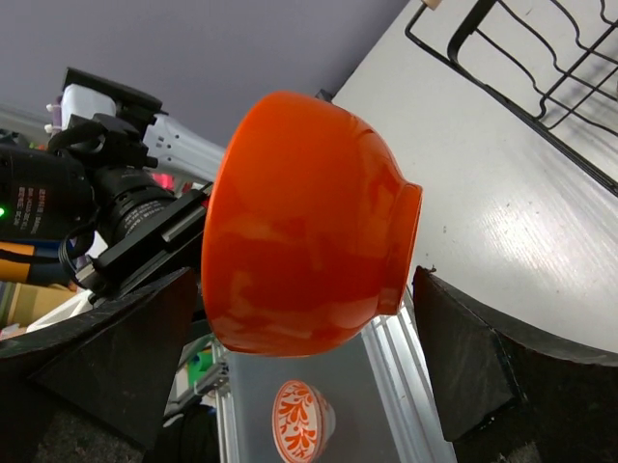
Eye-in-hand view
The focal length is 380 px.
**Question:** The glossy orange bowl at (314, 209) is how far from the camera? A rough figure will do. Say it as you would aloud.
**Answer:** Twelve centimetres

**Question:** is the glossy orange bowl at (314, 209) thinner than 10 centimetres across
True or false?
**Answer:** True

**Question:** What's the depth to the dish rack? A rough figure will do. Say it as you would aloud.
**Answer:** Thirty-nine centimetres

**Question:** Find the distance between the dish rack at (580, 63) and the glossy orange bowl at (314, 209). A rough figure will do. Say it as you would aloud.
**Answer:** Forty-two centimetres

